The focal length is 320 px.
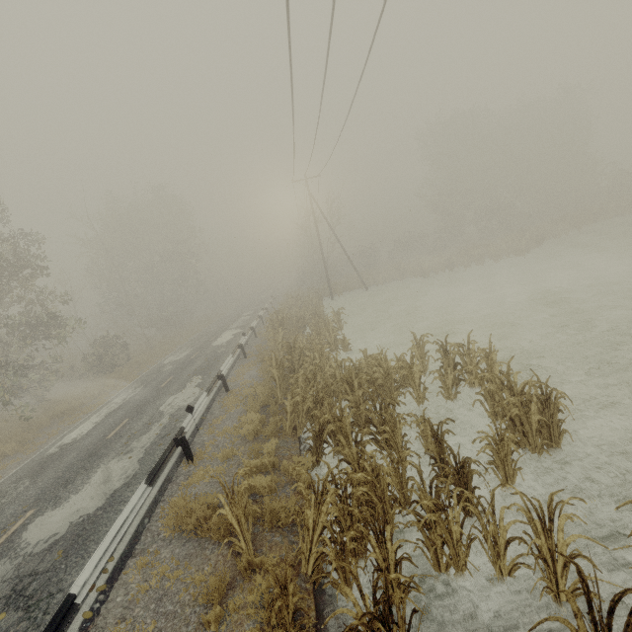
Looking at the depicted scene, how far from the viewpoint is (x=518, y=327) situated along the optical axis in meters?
13.3

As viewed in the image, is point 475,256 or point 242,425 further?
point 475,256

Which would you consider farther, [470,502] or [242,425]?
[242,425]

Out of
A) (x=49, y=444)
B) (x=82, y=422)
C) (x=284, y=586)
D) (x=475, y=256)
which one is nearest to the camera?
(x=284, y=586)

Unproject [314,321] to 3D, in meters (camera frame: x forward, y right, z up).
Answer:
(19.31, -0.09, -0.33)

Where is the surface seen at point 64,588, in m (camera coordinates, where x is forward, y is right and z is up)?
(5.81, -4.62, -5.00)

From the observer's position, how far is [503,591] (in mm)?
4383

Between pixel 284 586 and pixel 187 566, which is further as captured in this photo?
pixel 187 566

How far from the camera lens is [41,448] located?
1385 centimetres

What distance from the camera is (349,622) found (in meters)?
4.48

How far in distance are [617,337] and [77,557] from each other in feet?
51.4

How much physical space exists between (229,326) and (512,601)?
99.1 feet

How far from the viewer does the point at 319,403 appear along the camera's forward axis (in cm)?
862

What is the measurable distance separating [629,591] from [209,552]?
6.04m

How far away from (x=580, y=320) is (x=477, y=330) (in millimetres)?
3624

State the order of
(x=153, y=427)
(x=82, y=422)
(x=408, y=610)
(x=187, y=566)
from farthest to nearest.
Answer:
(x=82, y=422) → (x=153, y=427) → (x=187, y=566) → (x=408, y=610)

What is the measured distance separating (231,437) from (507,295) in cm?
1656

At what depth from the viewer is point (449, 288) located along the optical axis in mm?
23562
